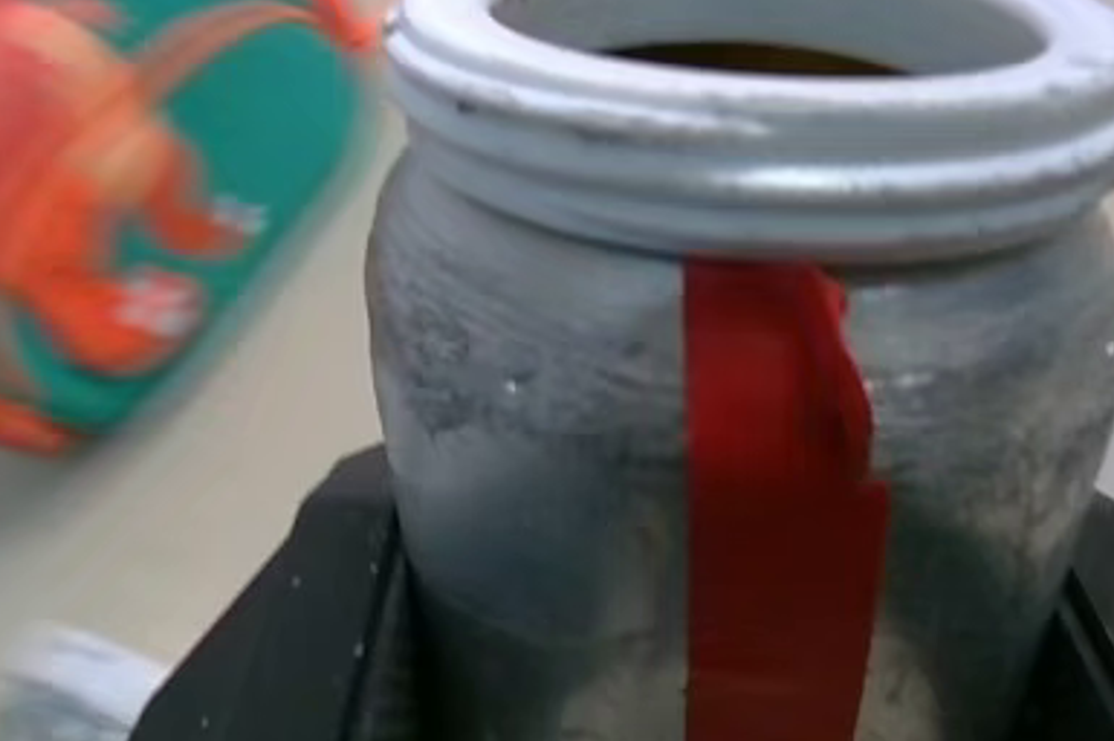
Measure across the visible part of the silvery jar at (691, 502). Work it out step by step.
Physical size ≈ 3.9 cm
Edges: (400, 502), (1086, 502)
Size in pixels = 1086 − 400 = 686 px
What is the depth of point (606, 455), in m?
0.057
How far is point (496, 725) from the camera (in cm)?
6.9
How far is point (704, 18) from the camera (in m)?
0.073
